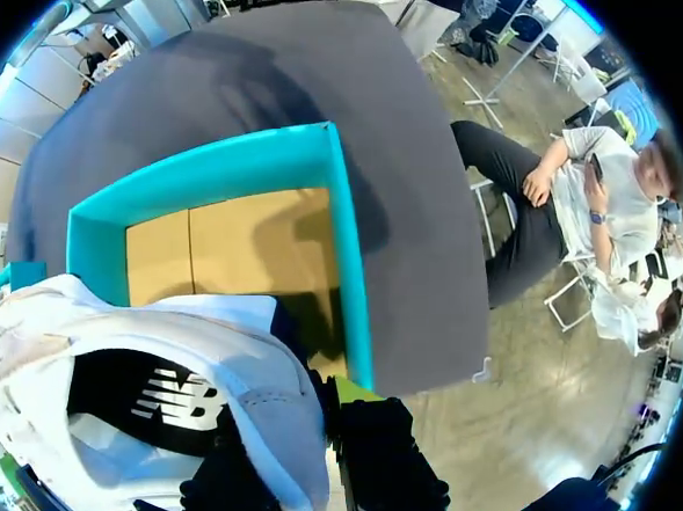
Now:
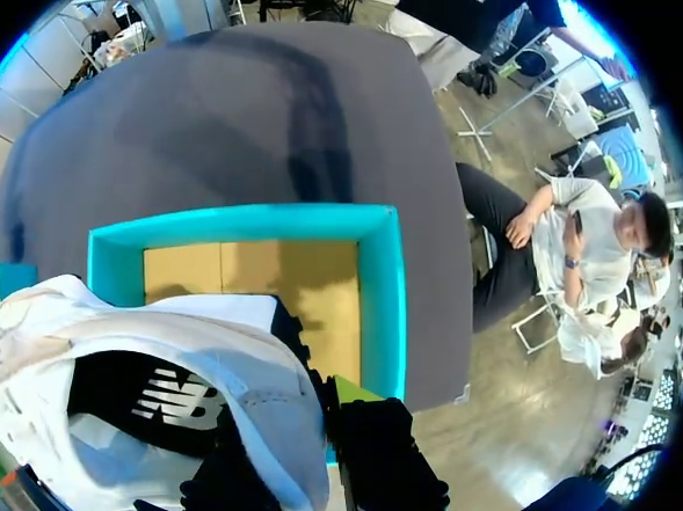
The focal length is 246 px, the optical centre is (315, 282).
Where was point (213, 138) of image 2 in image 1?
[185, 120]
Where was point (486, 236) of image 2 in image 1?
[507, 205]
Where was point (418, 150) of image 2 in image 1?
[393, 94]
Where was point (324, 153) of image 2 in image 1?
[288, 111]
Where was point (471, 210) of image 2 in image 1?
[484, 172]
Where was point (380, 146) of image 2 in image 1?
[349, 96]
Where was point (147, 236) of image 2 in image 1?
[118, 210]
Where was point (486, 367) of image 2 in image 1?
[520, 348]
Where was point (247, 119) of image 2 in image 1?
[215, 98]
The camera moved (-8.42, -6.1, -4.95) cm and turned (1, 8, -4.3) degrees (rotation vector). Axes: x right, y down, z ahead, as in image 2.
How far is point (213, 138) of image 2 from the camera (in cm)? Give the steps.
In image 1: (185, 120)
Lens distortion: too large to triangulate
Depth by eye ≈ 35.8 cm
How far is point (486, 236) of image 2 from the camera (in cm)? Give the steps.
In image 1: (507, 205)
Lens distortion: too large to triangulate
Depth by eye ≈ 124.6 cm
